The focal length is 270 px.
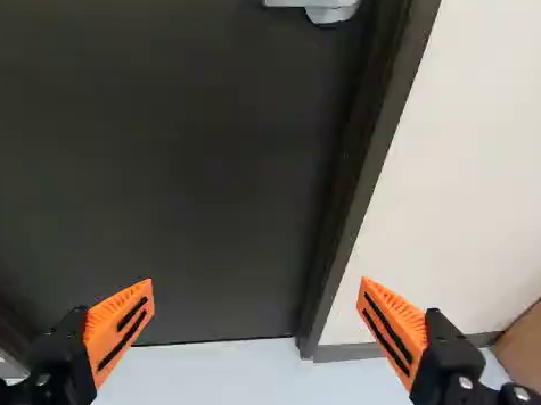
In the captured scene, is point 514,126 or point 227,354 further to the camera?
point 227,354

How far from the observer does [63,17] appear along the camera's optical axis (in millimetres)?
388

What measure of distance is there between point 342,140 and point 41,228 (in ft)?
2.335

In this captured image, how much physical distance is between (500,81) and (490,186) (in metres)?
0.221

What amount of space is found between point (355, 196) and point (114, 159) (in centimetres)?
48.0

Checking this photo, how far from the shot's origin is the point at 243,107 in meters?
0.496

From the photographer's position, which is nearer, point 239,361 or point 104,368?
point 104,368

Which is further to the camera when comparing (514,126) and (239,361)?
(239,361)

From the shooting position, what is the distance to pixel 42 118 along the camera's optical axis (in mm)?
468

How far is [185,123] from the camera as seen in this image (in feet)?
1.637

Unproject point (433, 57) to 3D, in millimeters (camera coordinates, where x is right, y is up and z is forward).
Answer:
(235, 209, 424)

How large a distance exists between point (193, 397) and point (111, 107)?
0.830 meters

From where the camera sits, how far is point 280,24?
17.02 inches

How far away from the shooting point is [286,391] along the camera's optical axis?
812 millimetres

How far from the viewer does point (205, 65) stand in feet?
1.473

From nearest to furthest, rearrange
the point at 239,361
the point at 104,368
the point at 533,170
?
the point at 104,368 < the point at 533,170 < the point at 239,361

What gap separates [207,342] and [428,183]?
0.849 m

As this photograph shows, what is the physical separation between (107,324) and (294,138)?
0.474 meters

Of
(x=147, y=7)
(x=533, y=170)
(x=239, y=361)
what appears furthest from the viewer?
(x=239, y=361)

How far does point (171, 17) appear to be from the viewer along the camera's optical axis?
0.407 m

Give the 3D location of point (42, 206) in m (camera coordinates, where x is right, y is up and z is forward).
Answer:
(-0.515, -0.008, 0.572)

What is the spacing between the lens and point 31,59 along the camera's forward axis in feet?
1.357

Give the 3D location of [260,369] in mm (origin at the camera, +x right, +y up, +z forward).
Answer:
(-34, -560, 862)
